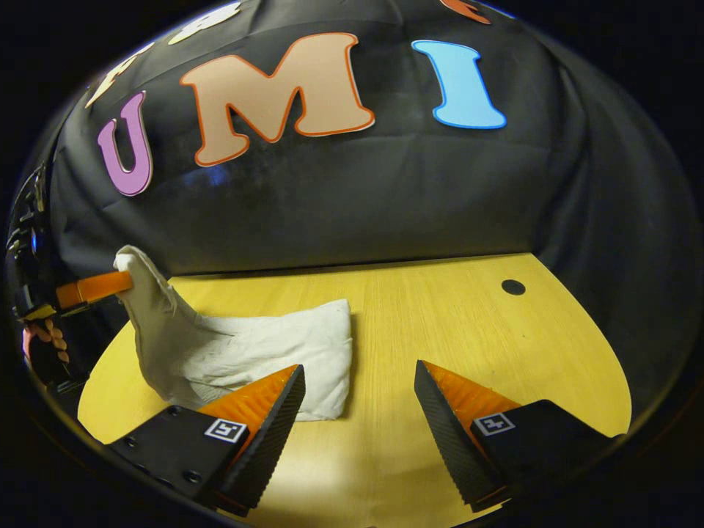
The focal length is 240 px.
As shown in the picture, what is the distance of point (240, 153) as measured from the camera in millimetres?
392

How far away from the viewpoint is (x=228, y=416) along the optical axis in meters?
0.074

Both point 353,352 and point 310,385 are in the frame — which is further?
point 353,352

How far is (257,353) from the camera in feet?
0.958

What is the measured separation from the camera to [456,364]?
0.971 feet

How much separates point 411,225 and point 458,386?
1.440 ft

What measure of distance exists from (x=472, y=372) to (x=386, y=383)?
0.130 m

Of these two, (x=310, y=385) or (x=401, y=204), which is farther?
(x=401, y=204)

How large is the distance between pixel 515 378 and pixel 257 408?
1.126 feet

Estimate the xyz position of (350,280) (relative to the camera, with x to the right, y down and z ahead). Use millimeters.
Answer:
(-4, 44, 551)

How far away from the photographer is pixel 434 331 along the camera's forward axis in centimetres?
37.0

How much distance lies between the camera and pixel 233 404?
0.086m

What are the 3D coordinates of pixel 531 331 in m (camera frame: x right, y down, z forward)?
(0.317, 0.132, 0.308)

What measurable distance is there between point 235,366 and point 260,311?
22.5 centimetres

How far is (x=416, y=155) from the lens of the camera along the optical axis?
408 mm

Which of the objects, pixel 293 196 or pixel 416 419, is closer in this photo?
pixel 416 419

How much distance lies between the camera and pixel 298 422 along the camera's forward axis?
0.246 metres
